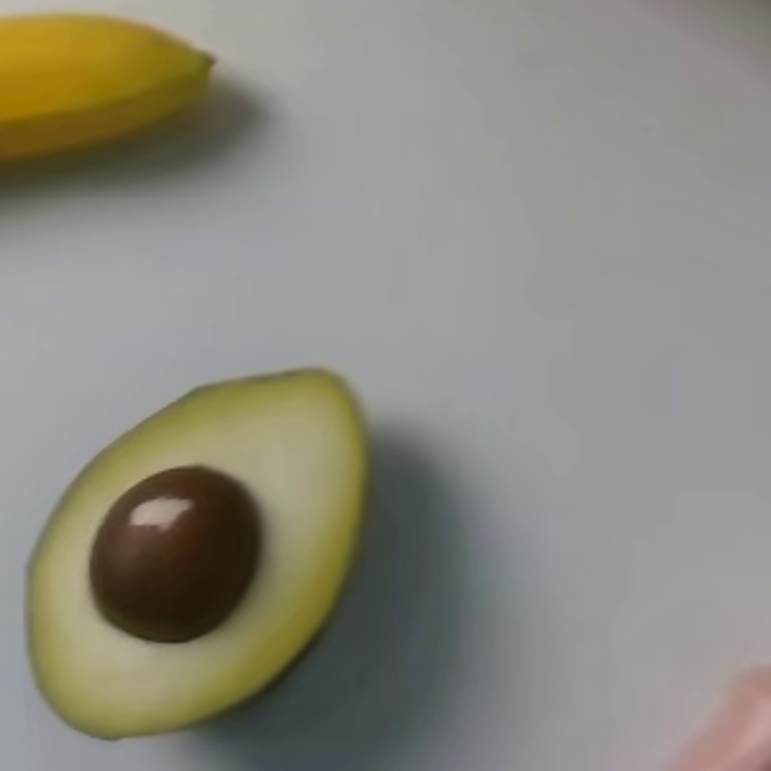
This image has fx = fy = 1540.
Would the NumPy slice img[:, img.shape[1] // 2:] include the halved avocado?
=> No.
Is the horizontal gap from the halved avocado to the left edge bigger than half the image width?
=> No.
